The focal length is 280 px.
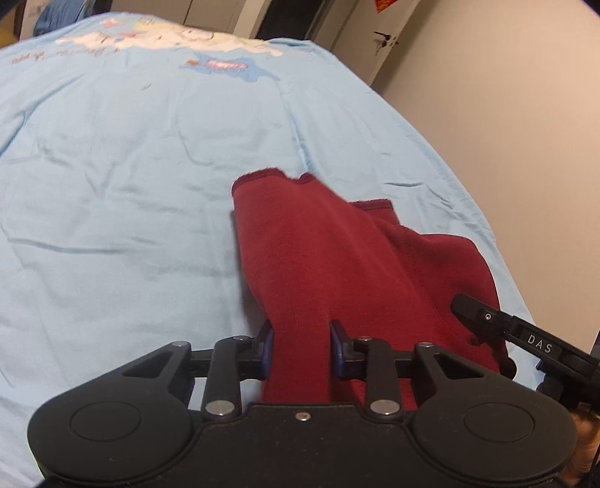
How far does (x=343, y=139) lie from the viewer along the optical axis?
0.458m

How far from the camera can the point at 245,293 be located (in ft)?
0.646

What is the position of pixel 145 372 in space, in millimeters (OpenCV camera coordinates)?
(-52, 42, 76)

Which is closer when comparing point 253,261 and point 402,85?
point 253,261

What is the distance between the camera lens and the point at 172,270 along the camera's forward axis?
0.184 meters

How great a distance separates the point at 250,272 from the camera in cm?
17.6

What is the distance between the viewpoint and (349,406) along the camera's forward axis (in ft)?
0.194

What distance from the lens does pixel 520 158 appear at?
43.68 inches

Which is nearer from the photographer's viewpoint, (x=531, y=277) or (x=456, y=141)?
(x=531, y=277)

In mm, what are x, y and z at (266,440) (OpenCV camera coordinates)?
(-7, 41, 48)

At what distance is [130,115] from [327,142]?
29.3cm

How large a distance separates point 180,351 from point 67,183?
0.209 metres

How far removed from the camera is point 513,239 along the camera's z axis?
1.161 metres

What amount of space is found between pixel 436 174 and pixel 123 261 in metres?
0.556

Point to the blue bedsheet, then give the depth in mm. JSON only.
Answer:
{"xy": [131, 188], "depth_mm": 213}

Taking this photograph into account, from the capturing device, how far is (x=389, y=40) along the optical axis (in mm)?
1606

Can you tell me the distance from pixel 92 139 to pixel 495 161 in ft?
5.671
